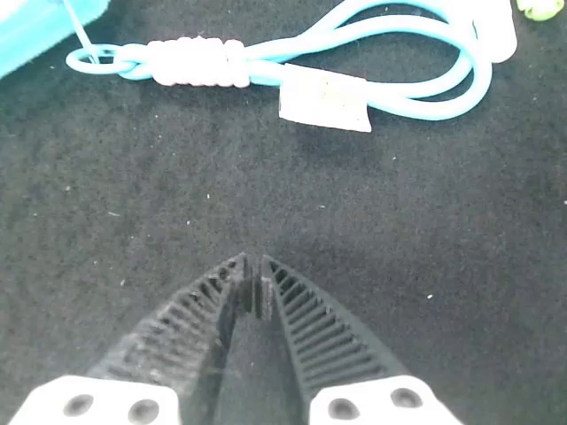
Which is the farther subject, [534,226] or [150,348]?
[534,226]

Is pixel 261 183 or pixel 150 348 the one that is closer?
pixel 150 348

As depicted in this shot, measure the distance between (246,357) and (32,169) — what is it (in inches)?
4.49

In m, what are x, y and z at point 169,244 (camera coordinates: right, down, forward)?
(-0.048, 0.013, 0.159)

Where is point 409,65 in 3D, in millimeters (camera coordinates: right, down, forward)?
(50, -62, 170)

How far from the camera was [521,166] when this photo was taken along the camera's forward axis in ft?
0.534

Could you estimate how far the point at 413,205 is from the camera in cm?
16.1

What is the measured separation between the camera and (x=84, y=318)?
15.4 cm

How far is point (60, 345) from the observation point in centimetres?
15.2

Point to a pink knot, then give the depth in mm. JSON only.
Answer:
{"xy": [199, 62], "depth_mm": 160}

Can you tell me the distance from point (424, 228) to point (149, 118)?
121mm

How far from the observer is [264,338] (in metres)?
0.150

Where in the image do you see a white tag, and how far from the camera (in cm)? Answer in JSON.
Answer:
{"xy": [323, 96], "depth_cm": 15.7}

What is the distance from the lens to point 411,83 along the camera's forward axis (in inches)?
6.62

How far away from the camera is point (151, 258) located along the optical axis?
158 mm

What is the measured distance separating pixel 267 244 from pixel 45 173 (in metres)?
0.094

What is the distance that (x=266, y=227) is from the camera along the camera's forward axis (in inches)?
6.31

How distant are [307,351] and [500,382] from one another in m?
0.101
